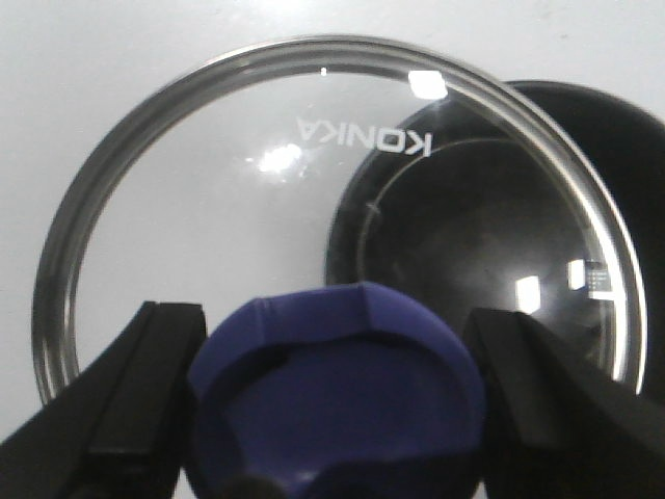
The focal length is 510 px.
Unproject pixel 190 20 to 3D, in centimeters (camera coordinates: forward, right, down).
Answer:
(31.0, -8.6, -12.5)

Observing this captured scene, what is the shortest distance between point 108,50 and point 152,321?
0.27 meters

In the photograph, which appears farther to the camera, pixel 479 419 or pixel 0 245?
pixel 0 245

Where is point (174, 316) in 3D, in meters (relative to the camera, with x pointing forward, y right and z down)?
(0.099, -0.031, 0.017)

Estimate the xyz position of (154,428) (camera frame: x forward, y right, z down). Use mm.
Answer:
(74, -26, 29)

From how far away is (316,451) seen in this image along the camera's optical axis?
0.275ft

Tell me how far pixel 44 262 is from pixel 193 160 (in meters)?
0.12

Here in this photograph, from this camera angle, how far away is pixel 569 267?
19.8 cm

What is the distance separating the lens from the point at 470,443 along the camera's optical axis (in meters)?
0.08

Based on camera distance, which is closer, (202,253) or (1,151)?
(202,253)

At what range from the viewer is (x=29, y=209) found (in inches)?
12.74

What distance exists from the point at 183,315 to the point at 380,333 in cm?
4.0

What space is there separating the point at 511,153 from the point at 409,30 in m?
0.13

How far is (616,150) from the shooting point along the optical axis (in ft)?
0.70

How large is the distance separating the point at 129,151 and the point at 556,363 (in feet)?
0.48

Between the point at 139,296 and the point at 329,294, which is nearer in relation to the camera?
the point at 329,294

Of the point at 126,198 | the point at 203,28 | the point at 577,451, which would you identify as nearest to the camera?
the point at 577,451

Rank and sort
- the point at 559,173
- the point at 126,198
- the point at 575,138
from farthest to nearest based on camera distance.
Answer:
the point at 126,198 → the point at 575,138 → the point at 559,173

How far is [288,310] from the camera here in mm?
88

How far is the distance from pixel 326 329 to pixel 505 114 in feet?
0.45

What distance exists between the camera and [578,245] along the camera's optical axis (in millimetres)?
195

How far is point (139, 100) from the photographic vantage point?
31.5cm

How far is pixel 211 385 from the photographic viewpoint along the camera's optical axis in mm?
85
